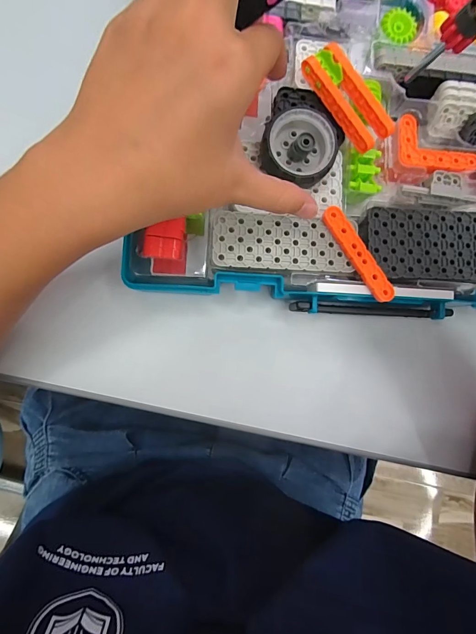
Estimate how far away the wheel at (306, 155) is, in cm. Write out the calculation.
Edge pixels: (305, 107), (305, 189)
Real size: about 5.4 cm
Size in pixels = 189 - 107 = 82 px
Focal length: about 350 px
Distance from the camera = focal length * real size / size in pixels = 350 * 5.4 / 82 = 23.0 cm
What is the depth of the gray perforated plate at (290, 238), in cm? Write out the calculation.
Edge pixels: (210, 257), (350, 263)
Real size: about 9.5 cm
Size in pixels = sqrt((350 - 210)^2 + (263 - 257)^2) = 140 px
Distance from the camera = focal length * real size / size in pixels = 350 * 9.5 / 140 = 23.8 cm
